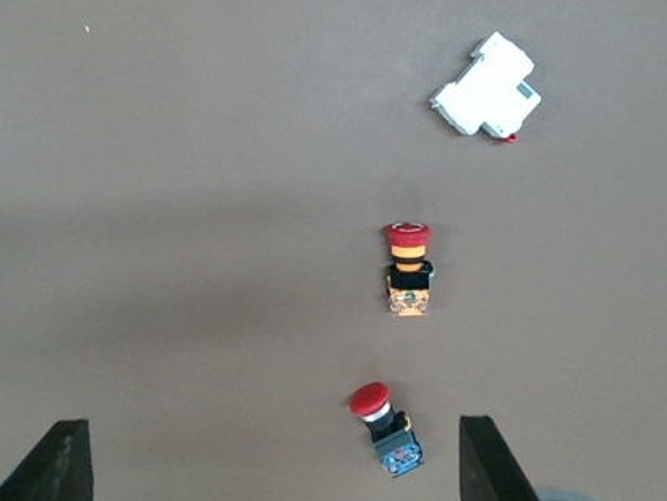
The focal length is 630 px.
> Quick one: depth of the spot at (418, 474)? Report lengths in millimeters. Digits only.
611
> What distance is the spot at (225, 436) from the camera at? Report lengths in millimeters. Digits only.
603
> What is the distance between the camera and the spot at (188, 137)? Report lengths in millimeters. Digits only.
544
